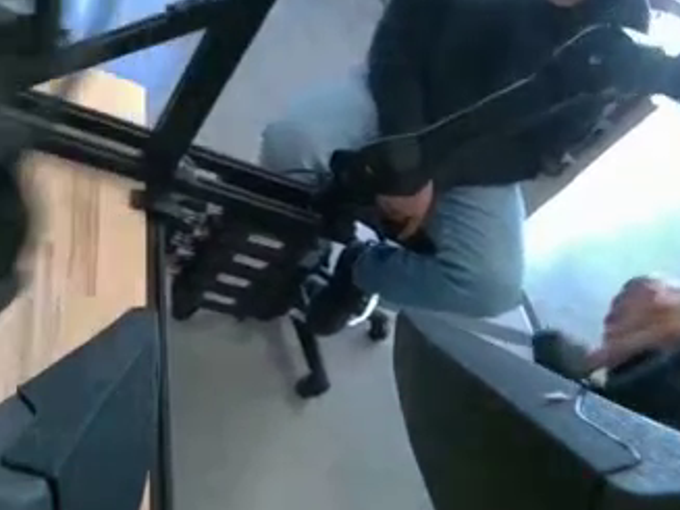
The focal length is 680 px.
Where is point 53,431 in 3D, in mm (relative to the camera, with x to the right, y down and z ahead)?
(-28, 17, 62)

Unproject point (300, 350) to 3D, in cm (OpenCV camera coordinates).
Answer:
(-11.4, 25.9, 185.4)

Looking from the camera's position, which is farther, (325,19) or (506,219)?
(325,19)

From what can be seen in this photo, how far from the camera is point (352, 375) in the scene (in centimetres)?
192.4

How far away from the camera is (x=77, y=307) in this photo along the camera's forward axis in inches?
22.91

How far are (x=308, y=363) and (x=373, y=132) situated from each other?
0.64m

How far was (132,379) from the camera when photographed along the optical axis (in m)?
0.08

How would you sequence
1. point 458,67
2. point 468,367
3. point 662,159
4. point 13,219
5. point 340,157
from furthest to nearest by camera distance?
point 662,159 > point 458,67 > point 340,157 > point 13,219 > point 468,367

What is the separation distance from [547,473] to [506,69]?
1251 millimetres

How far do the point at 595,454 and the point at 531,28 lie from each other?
48.72 inches

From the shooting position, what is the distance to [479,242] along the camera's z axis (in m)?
1.37

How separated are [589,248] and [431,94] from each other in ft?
7.44

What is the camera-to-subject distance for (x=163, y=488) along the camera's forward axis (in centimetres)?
52.9

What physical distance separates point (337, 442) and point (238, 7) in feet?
4.39

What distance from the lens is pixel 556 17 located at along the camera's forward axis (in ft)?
3.88

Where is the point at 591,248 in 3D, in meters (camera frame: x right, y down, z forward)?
(1.147, -0.035, 3.381)

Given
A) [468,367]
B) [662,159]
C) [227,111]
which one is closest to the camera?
[468,367]

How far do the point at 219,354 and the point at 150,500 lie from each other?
1.17m

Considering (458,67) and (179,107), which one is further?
(458,67)

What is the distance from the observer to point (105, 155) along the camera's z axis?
2.330 feet

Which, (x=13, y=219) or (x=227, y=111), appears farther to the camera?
(x=227, y=111)

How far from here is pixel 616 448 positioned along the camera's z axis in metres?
0.07

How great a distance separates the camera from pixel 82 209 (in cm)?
65.8
